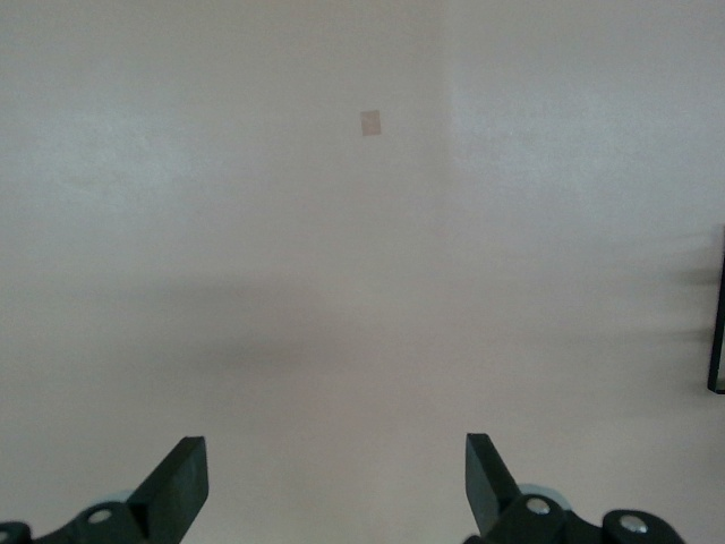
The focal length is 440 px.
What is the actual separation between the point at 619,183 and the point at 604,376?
25.7 cm

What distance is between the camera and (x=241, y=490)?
2.114 feet

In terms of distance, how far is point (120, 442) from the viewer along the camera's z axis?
0.641 meters

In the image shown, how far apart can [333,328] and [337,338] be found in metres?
0.015

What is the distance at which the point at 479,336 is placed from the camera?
590 millimetres

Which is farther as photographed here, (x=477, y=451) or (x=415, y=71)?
(x=415, y=71)

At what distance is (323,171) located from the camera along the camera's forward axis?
565mm

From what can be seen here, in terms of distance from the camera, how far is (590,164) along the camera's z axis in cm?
54.8

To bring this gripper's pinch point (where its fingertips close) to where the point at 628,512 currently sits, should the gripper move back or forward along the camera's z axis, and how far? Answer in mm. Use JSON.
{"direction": "back", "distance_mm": 64}

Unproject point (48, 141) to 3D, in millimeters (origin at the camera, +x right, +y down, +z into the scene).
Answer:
(-420, -179, 575)

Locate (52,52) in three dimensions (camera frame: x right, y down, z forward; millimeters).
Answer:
(-400, -286, 556)

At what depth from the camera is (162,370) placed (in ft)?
2.033

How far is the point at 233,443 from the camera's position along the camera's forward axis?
0.633 meters

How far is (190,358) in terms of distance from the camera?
2.017ft

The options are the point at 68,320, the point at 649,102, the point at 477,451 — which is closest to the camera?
the point at 477,451

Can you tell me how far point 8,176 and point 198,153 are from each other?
10.40 inches

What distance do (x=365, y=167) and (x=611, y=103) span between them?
31.2cm

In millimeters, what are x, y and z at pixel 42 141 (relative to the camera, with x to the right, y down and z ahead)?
(-428, -179, 575)

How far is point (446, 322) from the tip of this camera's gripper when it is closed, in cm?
44.1

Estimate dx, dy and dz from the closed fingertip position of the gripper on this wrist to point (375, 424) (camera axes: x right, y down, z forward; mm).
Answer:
(24, 145, 453)

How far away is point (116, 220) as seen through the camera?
0.588m

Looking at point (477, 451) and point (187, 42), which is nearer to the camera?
point (477, 451)

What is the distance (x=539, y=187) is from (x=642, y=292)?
19.6 cm

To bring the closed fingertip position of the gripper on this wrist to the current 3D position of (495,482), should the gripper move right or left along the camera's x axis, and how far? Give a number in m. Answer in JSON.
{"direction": "right", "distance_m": 0.045}

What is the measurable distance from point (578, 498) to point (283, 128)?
65.2 cm

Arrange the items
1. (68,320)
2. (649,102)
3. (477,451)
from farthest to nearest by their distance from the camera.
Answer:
(68,320), (649,102), (477,451)

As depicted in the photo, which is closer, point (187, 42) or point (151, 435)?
point (187, 42)
